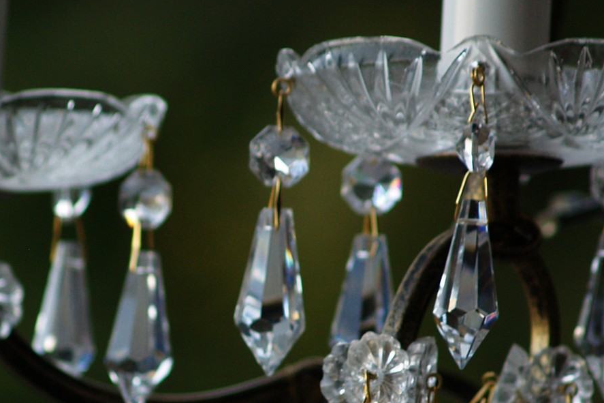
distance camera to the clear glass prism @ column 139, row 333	539 millimeters
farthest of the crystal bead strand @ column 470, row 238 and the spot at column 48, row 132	The spot at column 48, row 132
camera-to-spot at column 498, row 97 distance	460 millimeters
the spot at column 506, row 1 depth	482 millimeters
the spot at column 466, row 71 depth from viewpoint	455 millimeters
